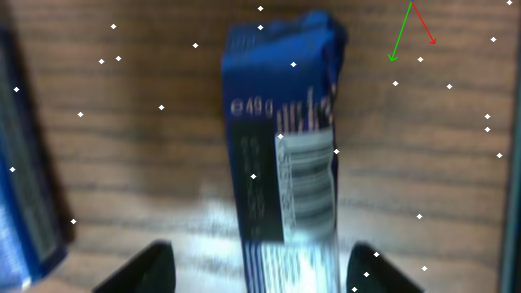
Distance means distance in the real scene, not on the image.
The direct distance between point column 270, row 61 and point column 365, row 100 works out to 4.0 centimetres.
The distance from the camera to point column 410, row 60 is 11.6 centimetres.
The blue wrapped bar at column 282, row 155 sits 9.4 centimetres from the camera.
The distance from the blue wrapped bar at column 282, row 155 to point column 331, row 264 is 3.6 centimetres.
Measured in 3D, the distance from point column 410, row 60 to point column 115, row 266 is 12.4 centimetres.
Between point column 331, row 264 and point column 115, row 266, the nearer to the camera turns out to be point column 331, row 264.
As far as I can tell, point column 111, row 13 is 11.1 centimetres from the camera.
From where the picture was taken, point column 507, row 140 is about 12.3 centimetres away.
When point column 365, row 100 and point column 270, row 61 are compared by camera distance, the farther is point column 365, row 100.
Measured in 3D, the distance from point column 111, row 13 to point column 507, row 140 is 13.6 centimetres.
